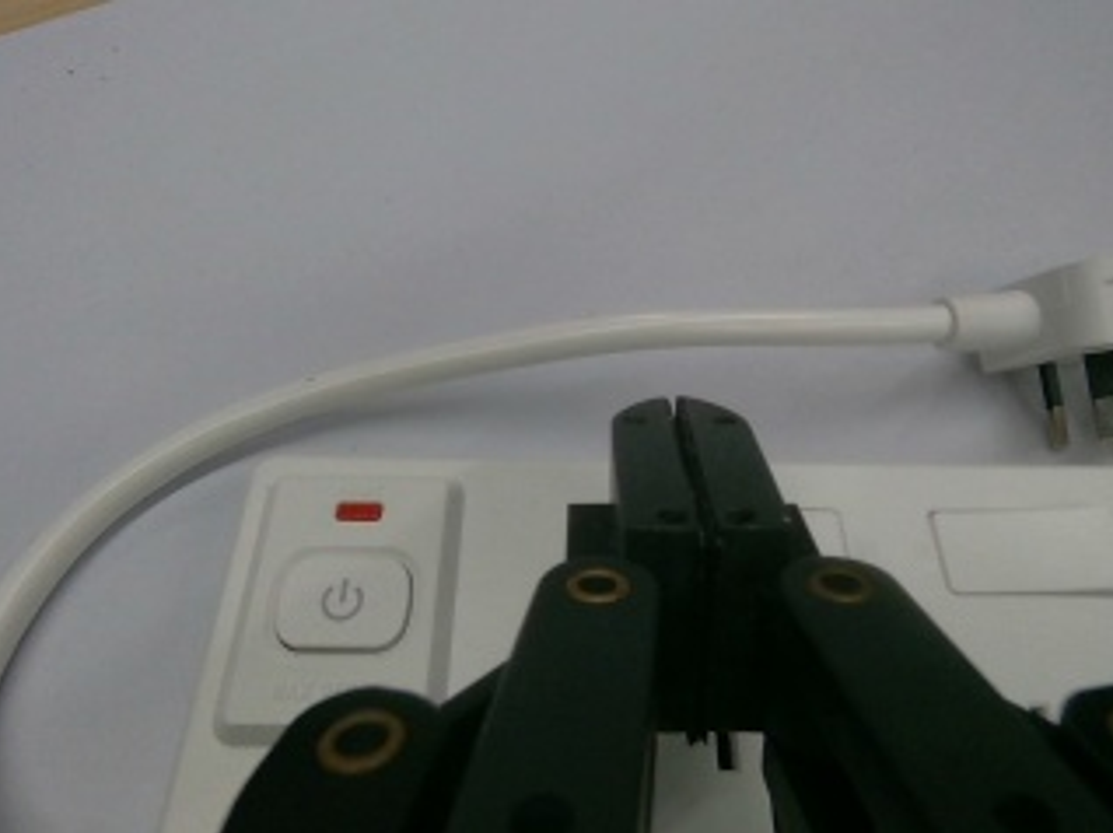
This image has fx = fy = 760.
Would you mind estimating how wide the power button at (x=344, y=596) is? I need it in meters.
0.018m.

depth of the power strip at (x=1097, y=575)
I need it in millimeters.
114mm.

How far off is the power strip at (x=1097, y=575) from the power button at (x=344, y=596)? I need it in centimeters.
11.0cm.

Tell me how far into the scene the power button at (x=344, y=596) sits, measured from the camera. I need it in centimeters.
10.4cm.

